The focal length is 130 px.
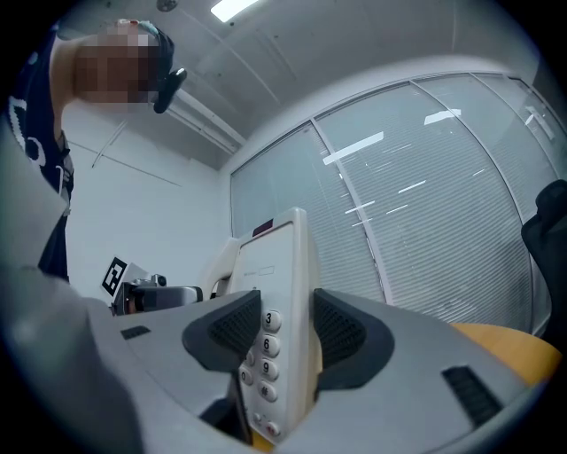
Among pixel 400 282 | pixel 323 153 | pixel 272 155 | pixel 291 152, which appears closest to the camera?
pixel 400 282

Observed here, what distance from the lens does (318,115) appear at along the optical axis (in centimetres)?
100.4

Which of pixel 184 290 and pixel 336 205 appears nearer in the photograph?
pixel 184 290

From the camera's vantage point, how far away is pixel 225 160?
1648 mm

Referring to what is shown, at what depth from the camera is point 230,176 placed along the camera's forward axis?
1471 millimetres

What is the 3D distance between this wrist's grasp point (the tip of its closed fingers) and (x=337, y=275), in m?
0.715

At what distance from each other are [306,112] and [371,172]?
3.110 feet

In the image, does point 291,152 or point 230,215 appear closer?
point 291,152

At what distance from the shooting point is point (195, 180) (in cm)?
133.2

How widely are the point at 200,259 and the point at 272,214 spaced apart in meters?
0.790

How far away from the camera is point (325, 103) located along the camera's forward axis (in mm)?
1006

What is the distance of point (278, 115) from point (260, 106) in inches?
25.10

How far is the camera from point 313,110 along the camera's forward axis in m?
1.063

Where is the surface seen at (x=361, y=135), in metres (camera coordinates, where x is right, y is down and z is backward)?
(0.547, -0.646, -0.781)

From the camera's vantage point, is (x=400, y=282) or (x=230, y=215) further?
(x=230, y=215)

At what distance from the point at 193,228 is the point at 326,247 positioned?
119.6 cm

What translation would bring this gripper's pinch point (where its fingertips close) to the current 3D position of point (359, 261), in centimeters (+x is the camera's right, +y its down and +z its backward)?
(40.8, 14.4, -55.9)

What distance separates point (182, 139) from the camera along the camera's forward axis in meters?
1.302

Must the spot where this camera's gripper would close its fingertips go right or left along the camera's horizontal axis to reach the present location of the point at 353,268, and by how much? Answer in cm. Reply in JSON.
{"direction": "right", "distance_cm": 37.7}

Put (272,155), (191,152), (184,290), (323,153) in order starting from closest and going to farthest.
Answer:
(184,290) → (323,153) → (272,155) → (191,152)

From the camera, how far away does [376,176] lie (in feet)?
2.260

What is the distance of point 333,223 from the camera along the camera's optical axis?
30.89 inches

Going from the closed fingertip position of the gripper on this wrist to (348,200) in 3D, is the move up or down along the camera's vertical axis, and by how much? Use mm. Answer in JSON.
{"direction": "up", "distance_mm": 200}

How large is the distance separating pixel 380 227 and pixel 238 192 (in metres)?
1.271

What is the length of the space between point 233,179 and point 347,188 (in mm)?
1238

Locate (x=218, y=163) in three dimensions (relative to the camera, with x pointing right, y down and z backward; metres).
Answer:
(-0.982, -0.897, -1.734)

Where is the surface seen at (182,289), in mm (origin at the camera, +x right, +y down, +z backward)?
(-104, 65, -107)
